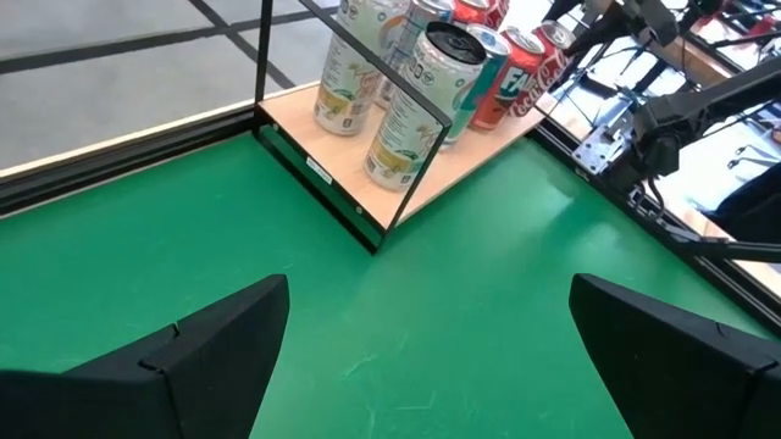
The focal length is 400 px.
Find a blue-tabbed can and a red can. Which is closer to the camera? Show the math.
Blue-tabbed can: at (497, 56), depth: about 39.7 cm
Red can: at (525, 59), depth: about 45.9 cm
Comparison: 39.7 < 45.9
Answer: blue-tabbed can
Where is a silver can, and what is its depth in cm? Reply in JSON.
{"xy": [446, 62], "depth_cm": 30.4}
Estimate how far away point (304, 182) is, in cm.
44.2
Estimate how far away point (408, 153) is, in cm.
37.3
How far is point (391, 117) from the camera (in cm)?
36.3
